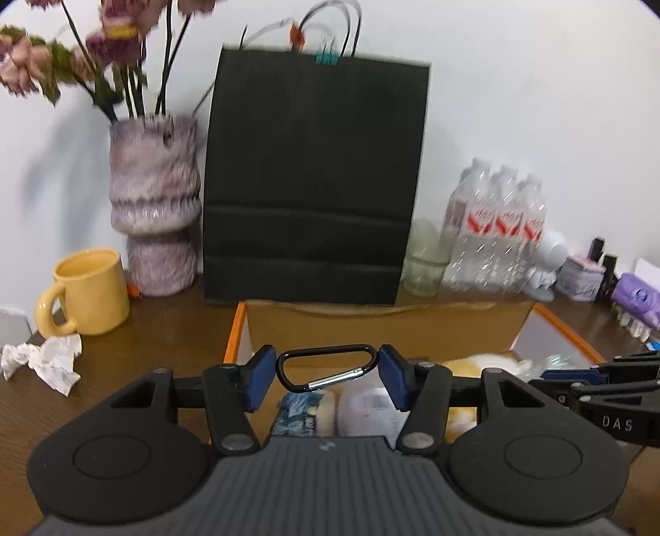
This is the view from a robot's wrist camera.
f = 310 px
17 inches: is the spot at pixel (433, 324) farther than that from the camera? nope
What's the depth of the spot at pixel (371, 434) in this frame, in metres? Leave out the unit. 0.148
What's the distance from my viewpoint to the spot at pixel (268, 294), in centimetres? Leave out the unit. 39.0
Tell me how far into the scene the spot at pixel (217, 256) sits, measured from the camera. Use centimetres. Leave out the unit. 36.4
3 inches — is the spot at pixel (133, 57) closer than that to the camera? nope
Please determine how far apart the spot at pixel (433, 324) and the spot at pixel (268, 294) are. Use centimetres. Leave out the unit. 20.7
